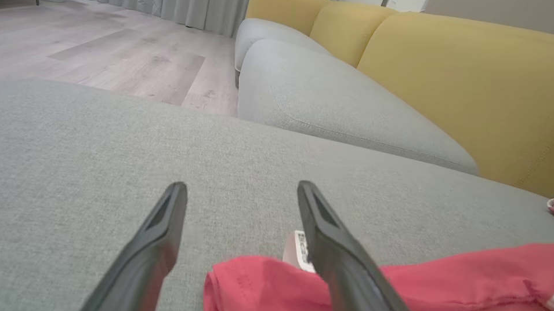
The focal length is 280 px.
farthest of point (243, 278) and point (529, 2) ... point (529, 2)
far object point (437, 57) vs point (407, 139) ... point (437, 57)
point (437, 57) / point (43, 19) distance (millimetres) ... 2430
depth reading for point (145, 7) (millimetres) ... 3180
point (336, 248) vs point (43, 19) closest ... point (336, 248)
